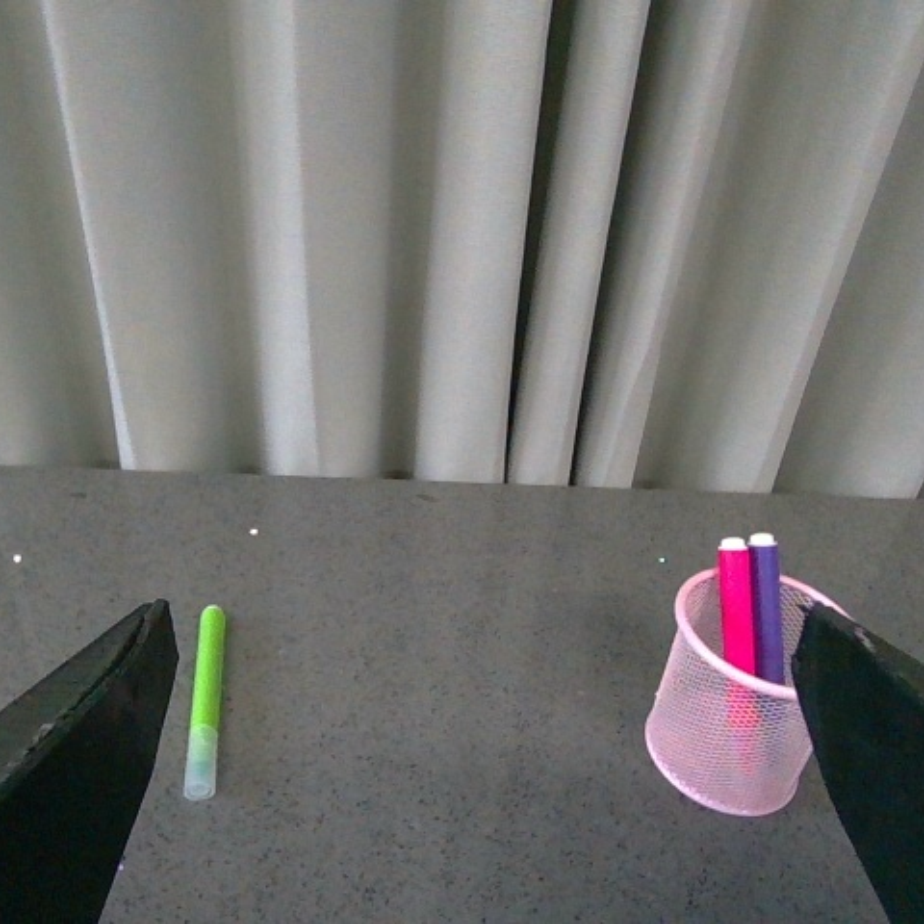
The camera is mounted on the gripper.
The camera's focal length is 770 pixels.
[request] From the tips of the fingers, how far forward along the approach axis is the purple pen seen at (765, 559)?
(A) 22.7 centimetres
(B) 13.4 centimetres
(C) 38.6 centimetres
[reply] A
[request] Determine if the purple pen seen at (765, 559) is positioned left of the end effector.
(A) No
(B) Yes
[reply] A
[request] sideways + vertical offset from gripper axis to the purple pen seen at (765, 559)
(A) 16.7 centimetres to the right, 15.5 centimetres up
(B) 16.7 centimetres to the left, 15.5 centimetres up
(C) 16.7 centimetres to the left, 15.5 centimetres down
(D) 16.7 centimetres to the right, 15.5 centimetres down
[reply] D
